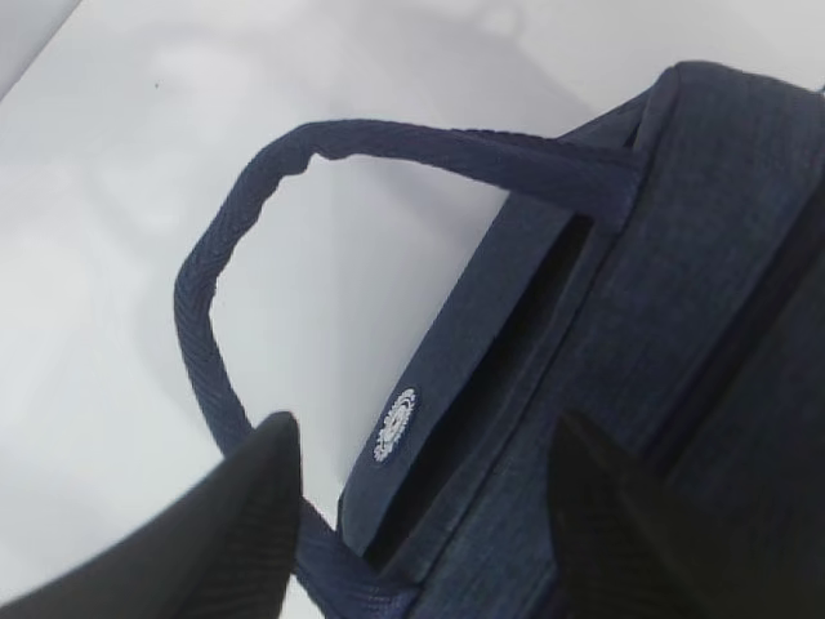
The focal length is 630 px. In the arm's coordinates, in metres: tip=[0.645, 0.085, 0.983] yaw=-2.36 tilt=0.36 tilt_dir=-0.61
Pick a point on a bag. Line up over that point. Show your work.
Bag: pixel (640, 290)
Where the gripper would land: (441, 385)
Error right in the picture ≈ 0.046 m
Error up in the picture ≈ 0.035 m
Picture right, in the arm's axes = (cos(yaw), sin(yaw)) = (cos(-2.36), sin(-2.36)) = (-0.710, -0.704)
Picture up, in the arm's axes = (-sin(yaw), cos(yaw)) = (0.704, -0.710)
Move = error right · picture right + error up · picture up = 0.046 · (-0.710, -0.704) + 0.035 · (0.704, -0.710) = (-0.008, -0.057) m
Target = tip + move = (0.645, 0.085) + (-0.008, -0.057) = (0.637, 0.028) m
Length of the move = √((-0.008)² + (-0.057)²) = 0.058 m
Lined up to begin with (within 0.02 m)? 0.058 ≥ 0.02, so no
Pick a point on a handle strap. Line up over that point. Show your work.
Handle strap: pixel (588, 181)
Where the gripper would land: (441, 385)
Error right in the picture ≈ 0.034 m
Error up in the picture ≈ 0.059 m
Picture right, in the arm's axes = (cos(yaw), sin(yaw)) = (cos(-2.36), sin(-2.36)) = (-0.710, -0.704)
Picture up, in the arm's axes = (-sin(yaw), cos(yaw)) = (0.704, -0.710)
Move = error right · picture right + error up · picture up = 0.034 · (-0.710, -0.704) + 0.059 · (0.704, -0.710) = (0.017, -0.066) m
Target = tip + move = (0.645, 0.085) + (0.017, -0.066) = (0.662, 0.019) m
Length of the move = √(0.017² + (-0.066)²) = 0.068 m
Lined up to begin with (within 0.02 m)? 0.068 ≥ 0.02, so no
